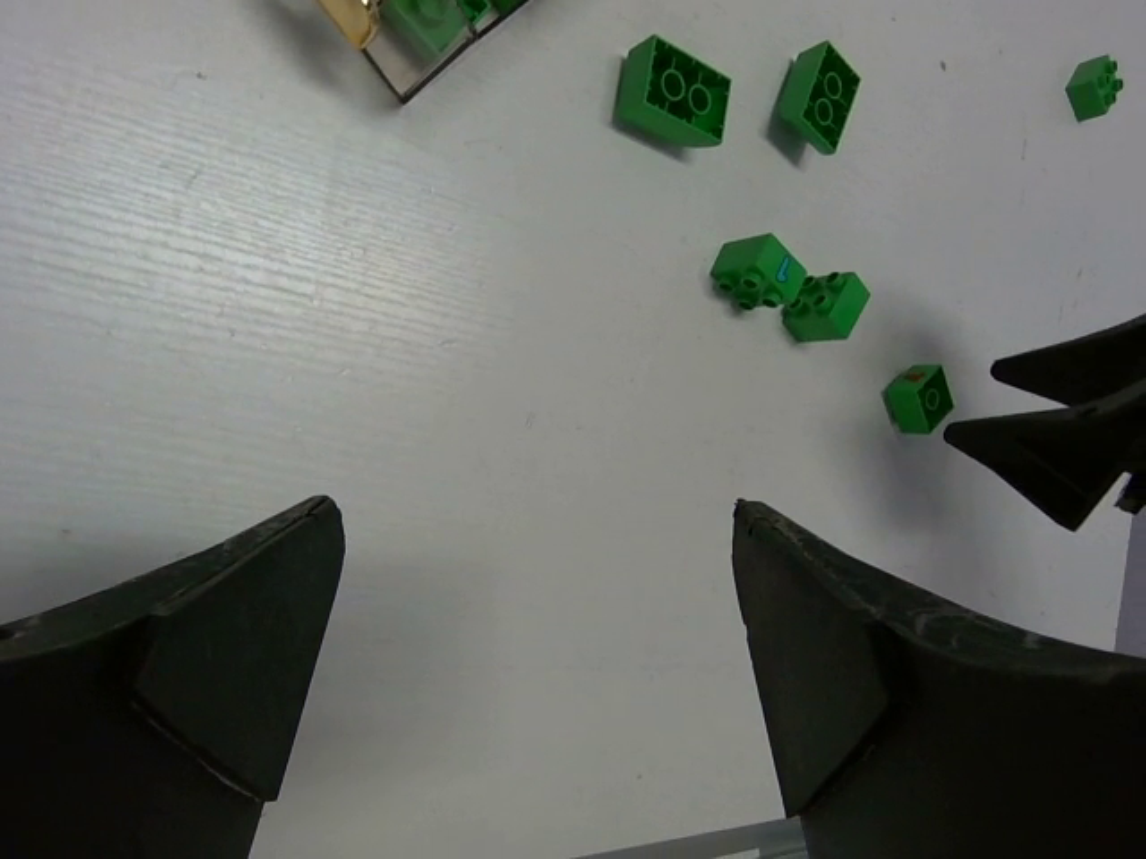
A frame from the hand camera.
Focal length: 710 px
With the gripper fingers opening to 0.08m, is the lime green lego near (x=917, y=401) too wide to fit between them?
[1] No
[2] Yes
1

which way should the lime green lego near (x=917, y=401) move sideways to be horizontally centered in the image? pick one please.
[1] left
[2] right
1

Should the lime green brick near (x=826, y=312) be moved right or left so that it lands in the horizontal middle of the photo?
[1] left
[2] right
1

